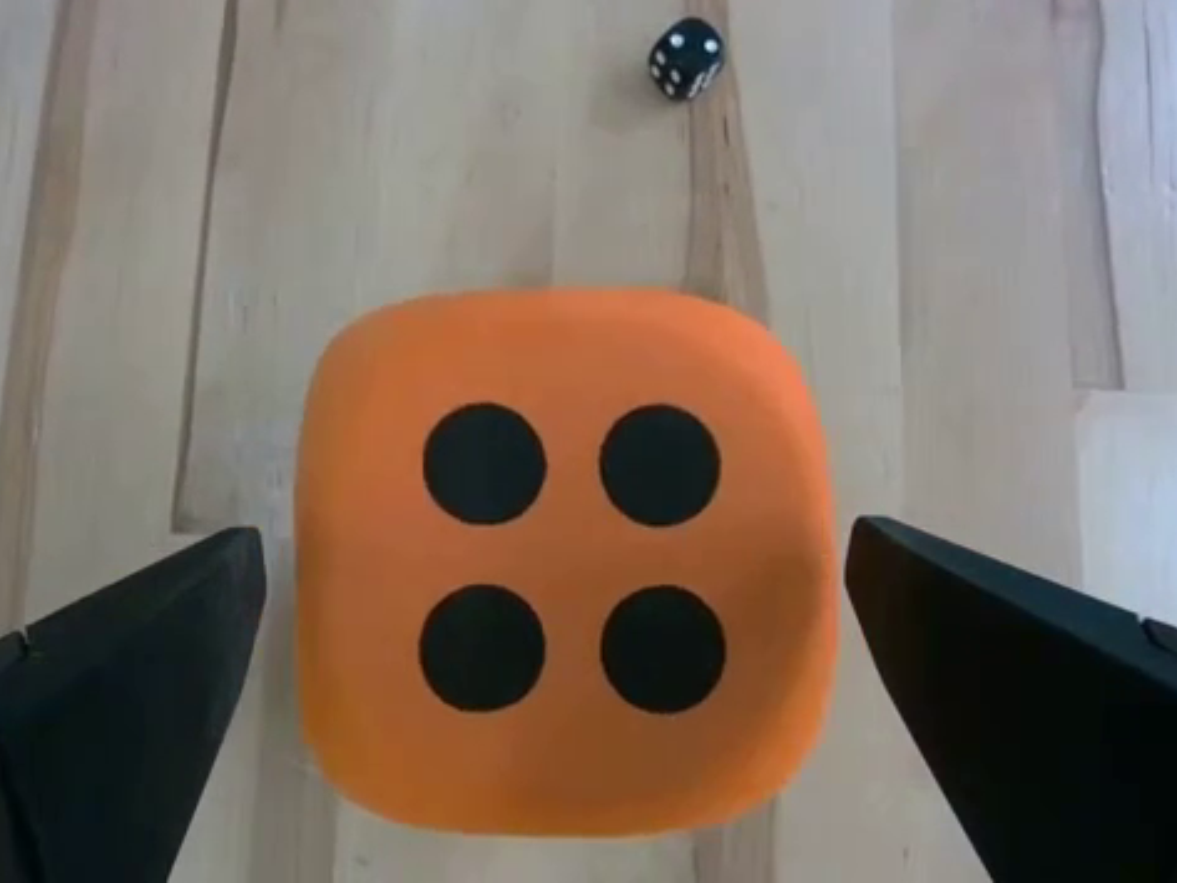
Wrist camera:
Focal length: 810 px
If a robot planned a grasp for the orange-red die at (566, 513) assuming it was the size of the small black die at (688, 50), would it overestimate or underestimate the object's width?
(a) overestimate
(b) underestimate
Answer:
(b)
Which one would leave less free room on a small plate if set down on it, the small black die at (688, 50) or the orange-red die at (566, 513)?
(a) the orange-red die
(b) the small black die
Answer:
(a)
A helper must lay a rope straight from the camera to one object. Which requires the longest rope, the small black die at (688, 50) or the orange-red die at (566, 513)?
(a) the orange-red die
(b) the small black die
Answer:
(b)
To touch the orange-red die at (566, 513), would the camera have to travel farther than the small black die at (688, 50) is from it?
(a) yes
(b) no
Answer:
(b)
